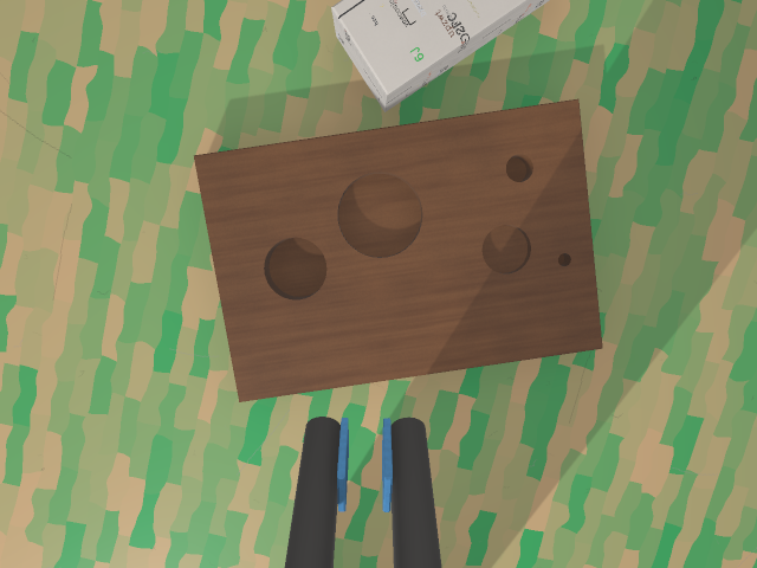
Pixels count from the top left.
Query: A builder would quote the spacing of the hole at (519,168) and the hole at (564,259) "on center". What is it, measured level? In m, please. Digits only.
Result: 0.047
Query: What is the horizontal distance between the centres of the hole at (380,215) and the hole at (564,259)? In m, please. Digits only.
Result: 0.087
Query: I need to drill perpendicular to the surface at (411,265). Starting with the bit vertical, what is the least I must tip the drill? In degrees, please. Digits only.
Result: 0
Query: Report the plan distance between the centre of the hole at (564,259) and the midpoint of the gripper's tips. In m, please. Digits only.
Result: 0.101
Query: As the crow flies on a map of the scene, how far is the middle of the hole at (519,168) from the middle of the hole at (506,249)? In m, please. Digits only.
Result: 0.037
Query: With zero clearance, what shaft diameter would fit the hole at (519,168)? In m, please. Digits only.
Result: 0.012
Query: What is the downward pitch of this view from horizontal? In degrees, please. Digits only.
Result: 84
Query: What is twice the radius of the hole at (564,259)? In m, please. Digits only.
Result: 0.006
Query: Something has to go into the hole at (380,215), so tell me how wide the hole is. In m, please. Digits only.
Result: 0.038
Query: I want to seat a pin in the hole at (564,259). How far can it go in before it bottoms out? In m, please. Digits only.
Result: 0.007
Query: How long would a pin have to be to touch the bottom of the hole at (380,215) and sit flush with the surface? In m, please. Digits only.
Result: 0.007
